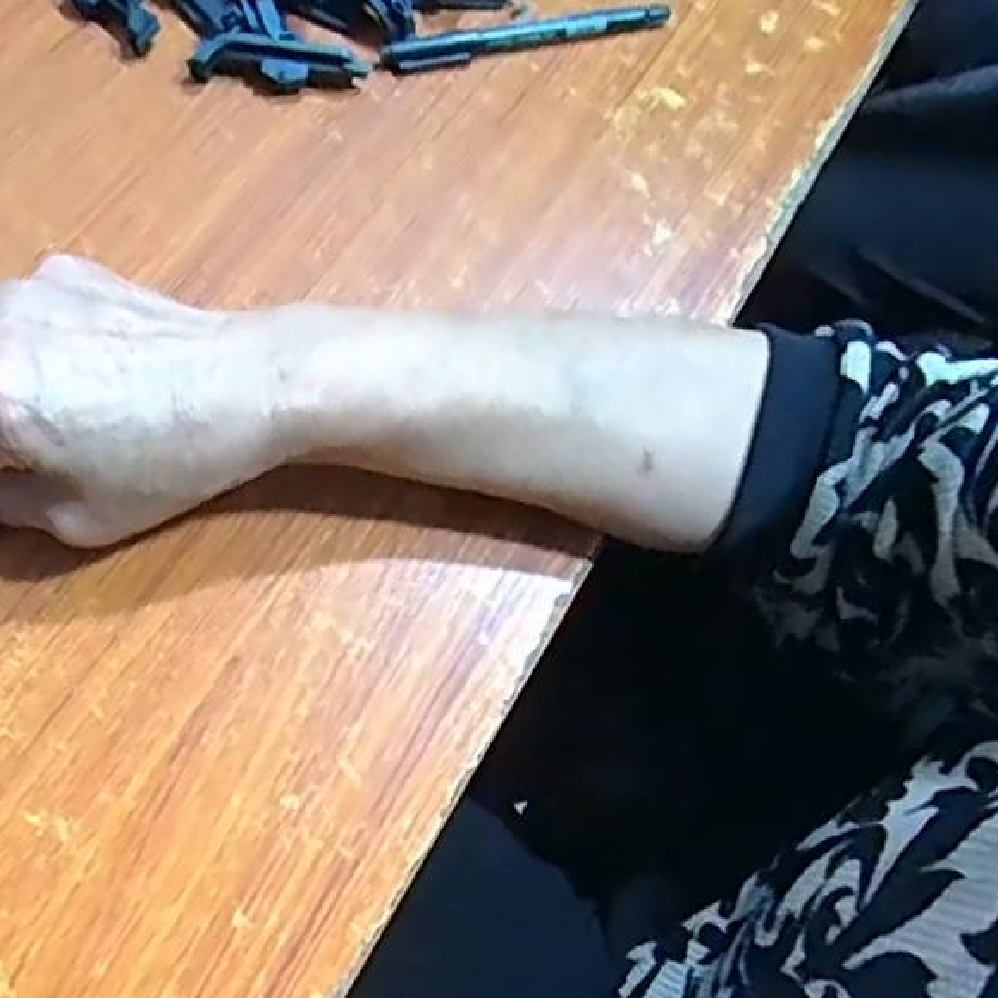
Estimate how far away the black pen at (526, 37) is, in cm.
45.3
